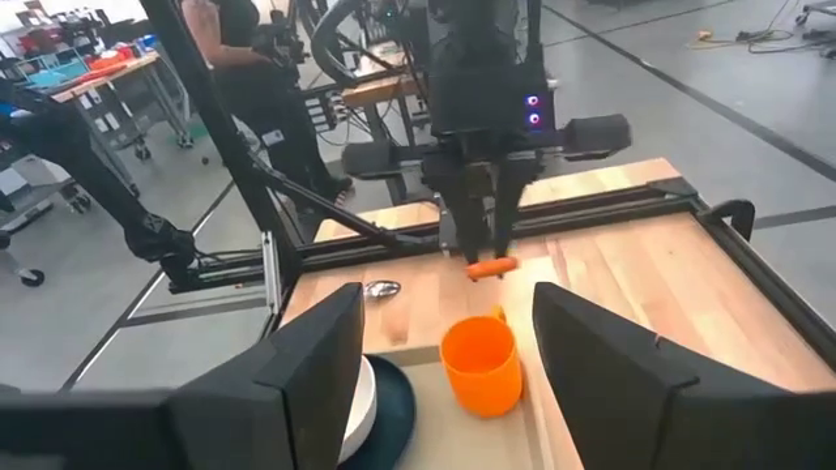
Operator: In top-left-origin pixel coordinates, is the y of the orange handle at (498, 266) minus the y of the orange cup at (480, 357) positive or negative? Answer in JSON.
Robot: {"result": "negative"}
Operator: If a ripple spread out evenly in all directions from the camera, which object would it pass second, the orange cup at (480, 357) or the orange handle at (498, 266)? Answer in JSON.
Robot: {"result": "the orange cup"}
